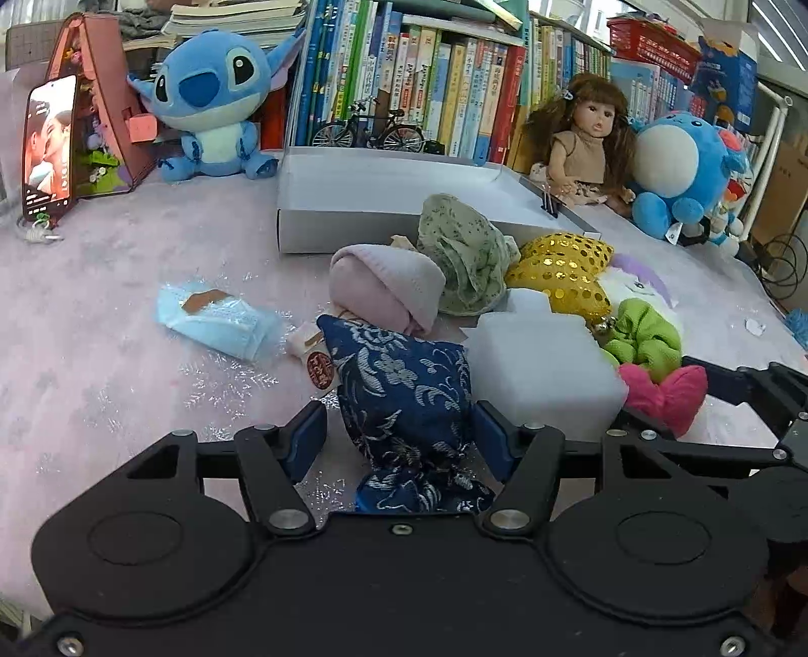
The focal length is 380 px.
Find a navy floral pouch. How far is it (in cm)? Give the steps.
Location: (404, 394)
Endpoints: (345, 425), (471, 400)
Size in the image = √((471 − 345)² + (425 − 400)²) = 128 px
Physical size ≈ 4.9 cm
Depth = focal length × physical size / size in the image = 380 × 4.9 / 128 = 14.5 cm
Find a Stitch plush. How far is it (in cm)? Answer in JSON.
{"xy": [212, 101], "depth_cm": 31.8}
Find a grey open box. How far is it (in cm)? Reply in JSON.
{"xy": [323, 223], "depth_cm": 25.8}
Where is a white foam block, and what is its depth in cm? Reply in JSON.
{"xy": [541, 374], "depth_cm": 14.0}
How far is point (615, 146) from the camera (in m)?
0.50
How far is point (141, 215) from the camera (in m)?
0.29
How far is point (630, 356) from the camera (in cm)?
18.7
